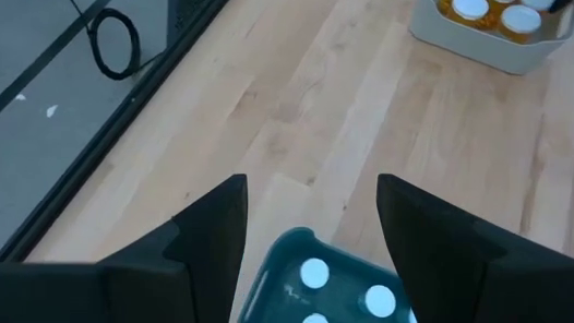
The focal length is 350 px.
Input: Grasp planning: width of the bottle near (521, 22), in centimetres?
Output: Around 4.4 cm across.
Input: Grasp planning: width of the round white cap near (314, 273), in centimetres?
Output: Around 2.6 cm across.
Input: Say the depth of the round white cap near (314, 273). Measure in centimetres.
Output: About 32.6 cm.
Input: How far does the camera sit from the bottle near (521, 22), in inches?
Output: 17.9 in from the camera.
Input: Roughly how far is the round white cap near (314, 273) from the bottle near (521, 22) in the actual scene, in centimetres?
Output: About 41.2 cm.
